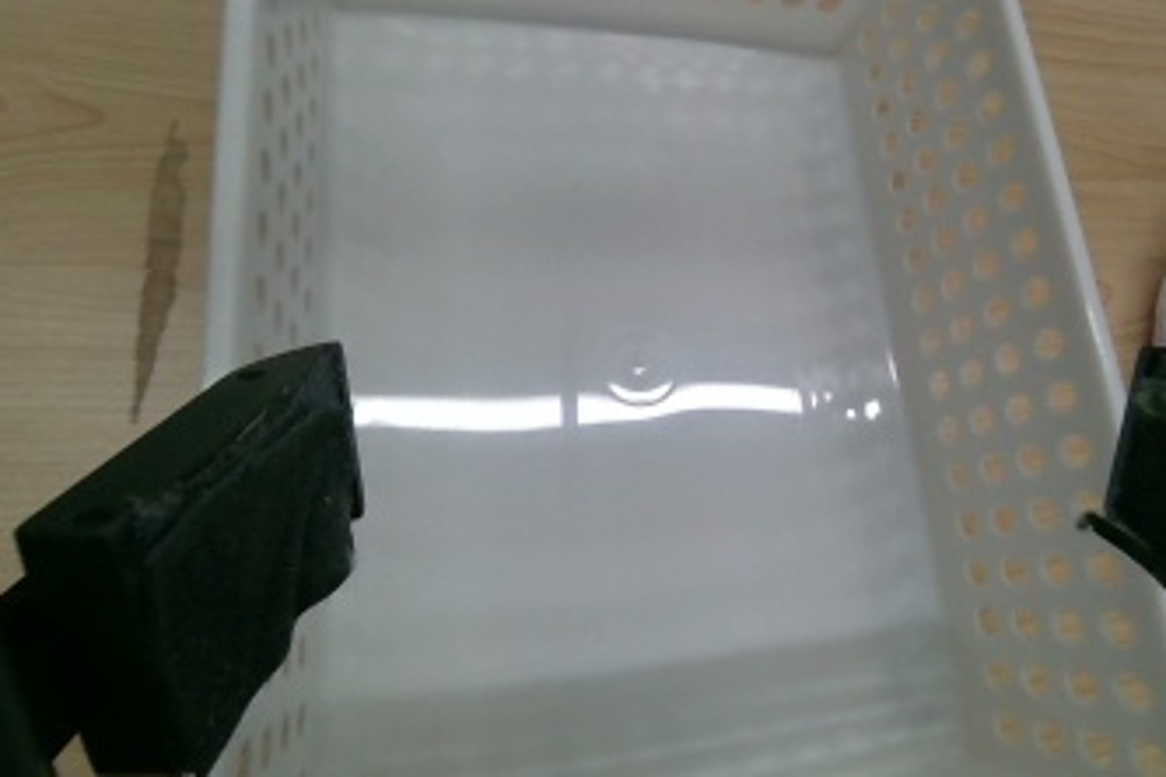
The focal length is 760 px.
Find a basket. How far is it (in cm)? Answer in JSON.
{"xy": [642, 176], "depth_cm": 26.8}
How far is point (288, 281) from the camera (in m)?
0.18
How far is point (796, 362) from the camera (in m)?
0.26
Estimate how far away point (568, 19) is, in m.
0.27
